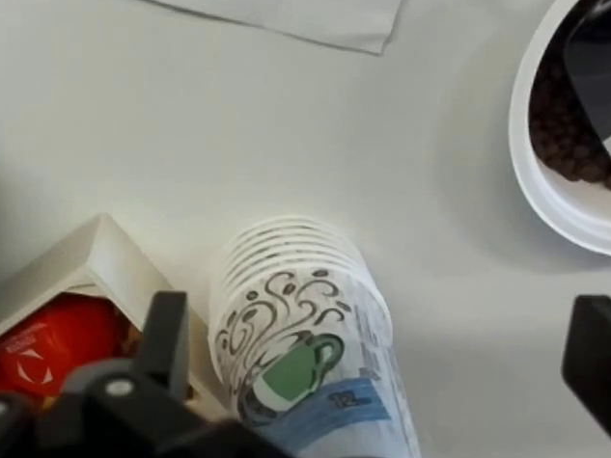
How far from point (x=158, y=130) is point (x=28, y=104)? (in millimetres) Just the number.
Answer: 64
Range to point (x=158, y=130)? (in millimetres) Just the number.
Answer: 350
How far away from the viewer does point (x=560, y=165) sit? (in millimetres) Just the number.
Answer: 366
Determine the distance from point (x=108, y=177) to point (x=106, y=29). (in millimetres) Just the number.
Answer: 74
